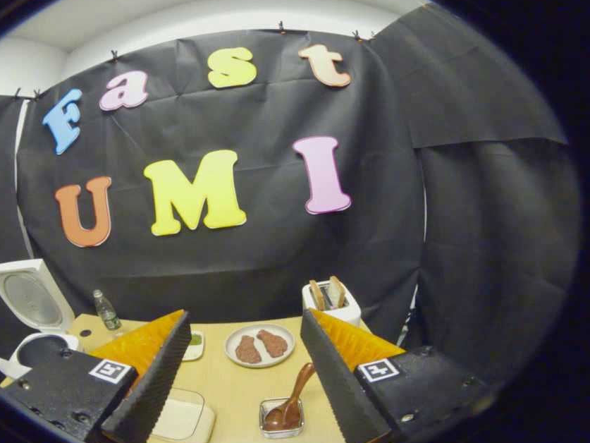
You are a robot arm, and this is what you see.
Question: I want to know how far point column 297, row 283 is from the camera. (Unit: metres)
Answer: 0.856 m

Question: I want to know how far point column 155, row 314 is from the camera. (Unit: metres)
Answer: 0.735 m

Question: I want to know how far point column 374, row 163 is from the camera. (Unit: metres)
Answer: 0.891 m

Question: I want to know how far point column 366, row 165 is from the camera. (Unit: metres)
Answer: 0.889 m

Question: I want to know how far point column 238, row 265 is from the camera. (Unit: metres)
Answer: 0.805 m

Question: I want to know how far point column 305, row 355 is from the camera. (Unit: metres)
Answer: 0.533 m

